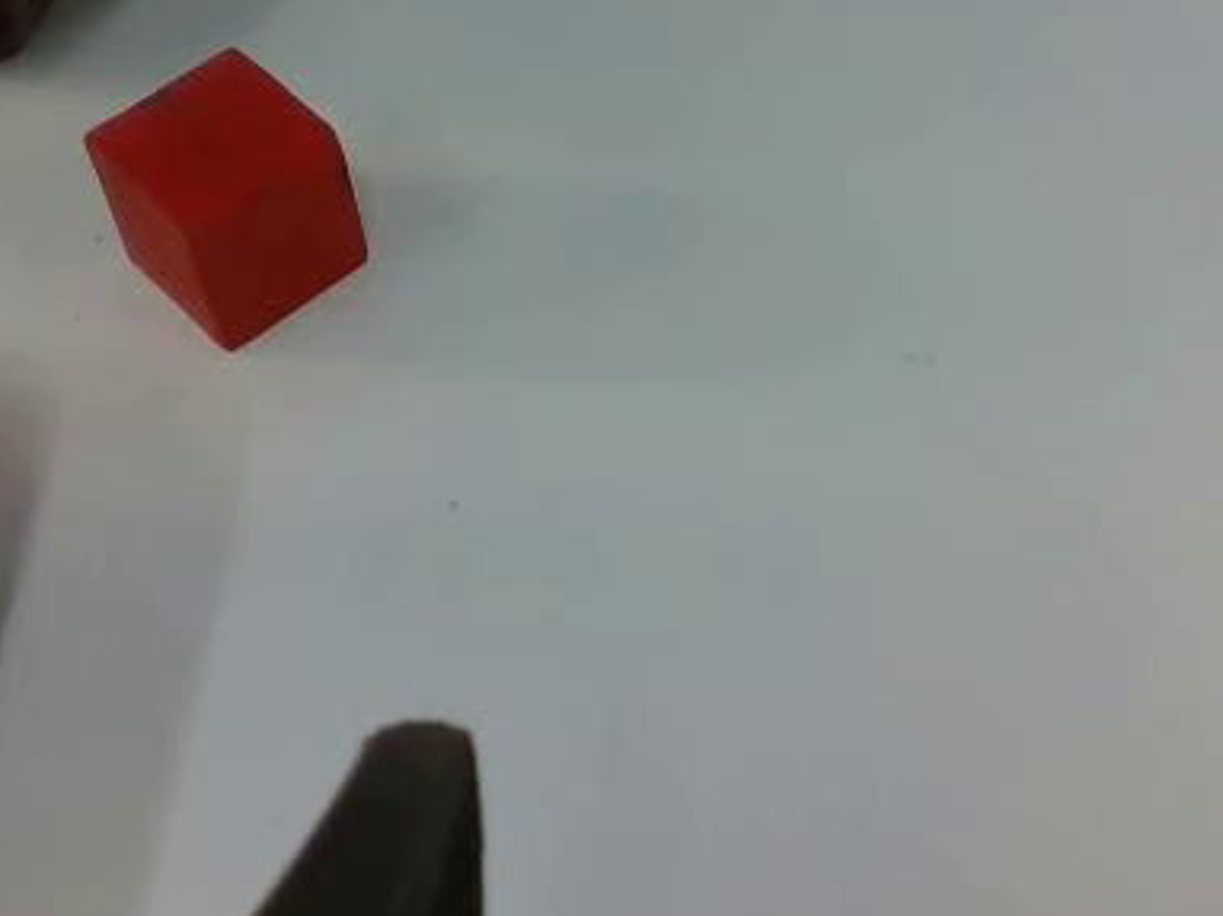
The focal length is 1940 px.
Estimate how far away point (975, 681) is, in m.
0.430
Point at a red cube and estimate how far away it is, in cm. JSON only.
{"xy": [228, 183], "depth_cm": 48.5}
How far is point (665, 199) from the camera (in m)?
0.534
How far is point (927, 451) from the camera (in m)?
0.472
